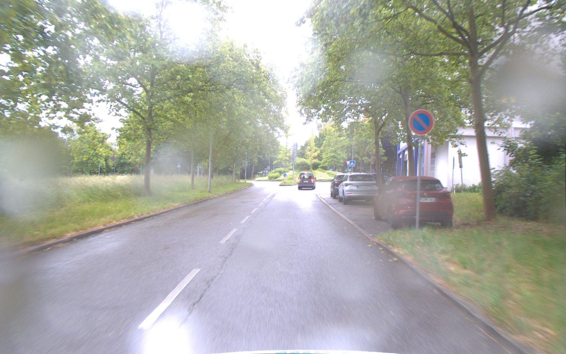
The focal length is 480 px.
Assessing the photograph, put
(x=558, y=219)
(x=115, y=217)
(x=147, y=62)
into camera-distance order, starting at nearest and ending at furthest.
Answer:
(x=115, y=217) < (x=558, y=219) < (x=147, y=62)

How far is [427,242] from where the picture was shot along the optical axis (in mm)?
9263

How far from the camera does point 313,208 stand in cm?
2130

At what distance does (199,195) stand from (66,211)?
1517 centimetres

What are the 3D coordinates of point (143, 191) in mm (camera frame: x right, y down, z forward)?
(-7738, 910, 25554)

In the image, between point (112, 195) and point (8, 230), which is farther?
point (112, 195)

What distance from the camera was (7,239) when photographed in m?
9.16

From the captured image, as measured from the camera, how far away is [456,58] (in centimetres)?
1654

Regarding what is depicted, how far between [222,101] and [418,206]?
16170 mm

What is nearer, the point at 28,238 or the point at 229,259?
the point at 229,259

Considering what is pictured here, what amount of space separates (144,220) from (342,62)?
8693 mm

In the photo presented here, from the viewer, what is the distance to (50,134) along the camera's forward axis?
17930 millimetres

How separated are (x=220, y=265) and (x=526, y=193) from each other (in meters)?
13.3

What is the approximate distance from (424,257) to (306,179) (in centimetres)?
4309

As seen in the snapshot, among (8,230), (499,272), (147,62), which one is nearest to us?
(499,272)

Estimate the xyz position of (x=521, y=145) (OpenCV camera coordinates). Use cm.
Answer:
(1117, -132, 2273)

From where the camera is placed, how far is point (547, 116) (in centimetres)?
1656

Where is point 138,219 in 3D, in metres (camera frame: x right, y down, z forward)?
(-4.98, 1.43, 15.84)

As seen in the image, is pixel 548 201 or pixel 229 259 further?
pixel 548 201

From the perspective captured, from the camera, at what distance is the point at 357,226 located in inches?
549

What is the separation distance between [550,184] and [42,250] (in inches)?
577

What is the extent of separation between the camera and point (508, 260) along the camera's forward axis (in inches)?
274

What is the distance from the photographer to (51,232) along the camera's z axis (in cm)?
1038
